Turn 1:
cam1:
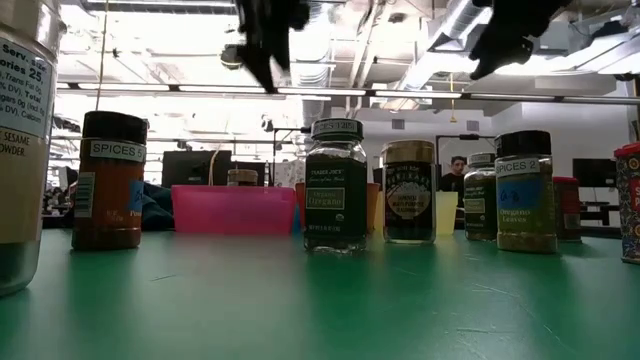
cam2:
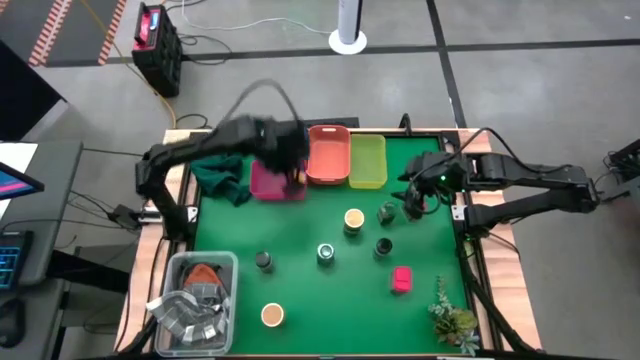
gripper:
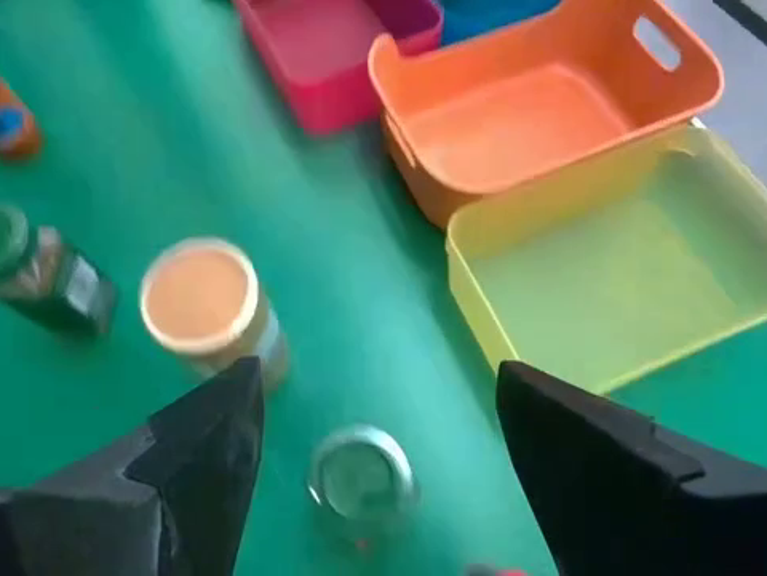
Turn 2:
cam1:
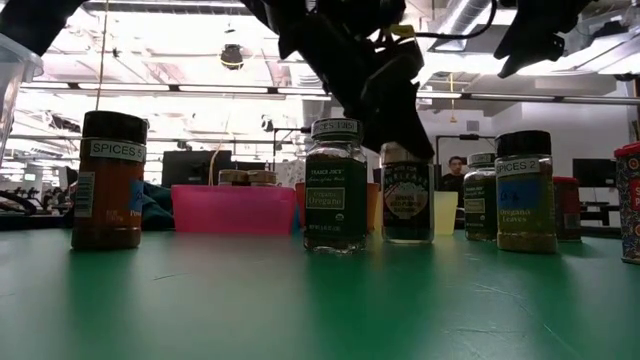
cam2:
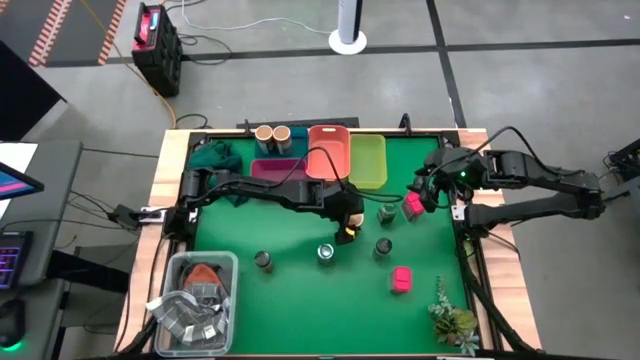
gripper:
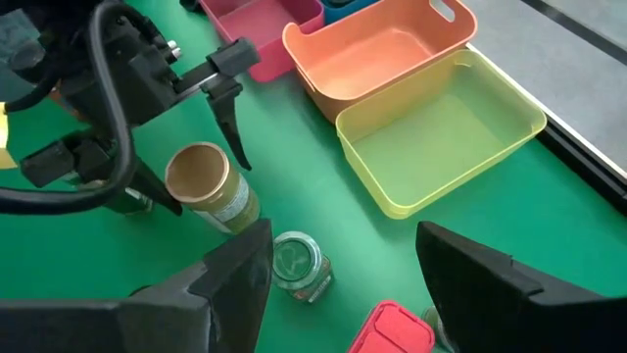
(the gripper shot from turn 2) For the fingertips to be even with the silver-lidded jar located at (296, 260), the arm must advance 0.107 m.
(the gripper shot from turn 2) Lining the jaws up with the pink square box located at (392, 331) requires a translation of 0.045 m right and 0.133 m down.
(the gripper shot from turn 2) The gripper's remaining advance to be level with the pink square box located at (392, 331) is 0.085 m.
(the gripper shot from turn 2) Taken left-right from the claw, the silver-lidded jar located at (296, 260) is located 0.026 m left.
